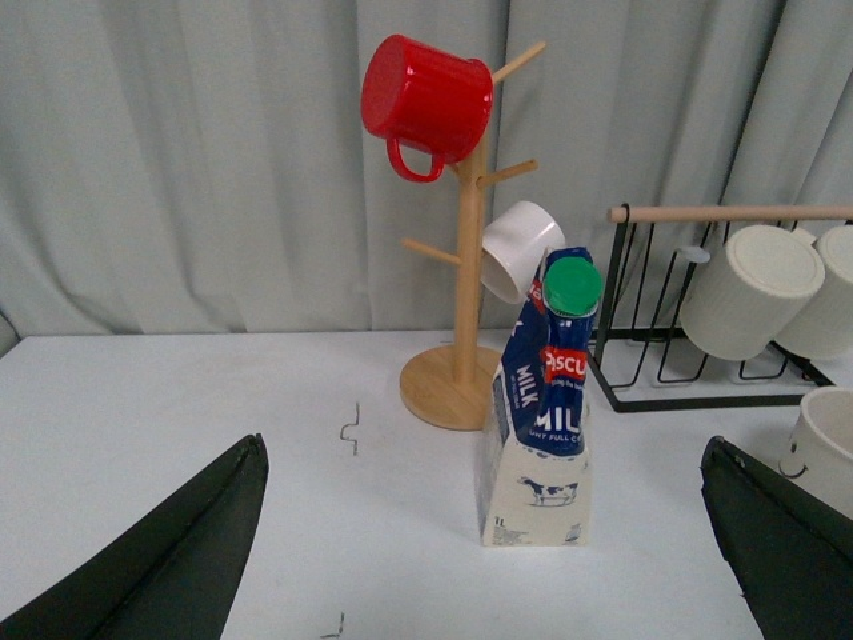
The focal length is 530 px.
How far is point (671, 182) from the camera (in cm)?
51.7
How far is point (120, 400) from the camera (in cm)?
52.0
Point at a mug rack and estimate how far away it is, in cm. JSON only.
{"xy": [641, 367], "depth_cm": 55.9}
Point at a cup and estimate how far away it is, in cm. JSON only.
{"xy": [424, 96], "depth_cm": 33.6}
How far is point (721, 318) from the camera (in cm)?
44.5
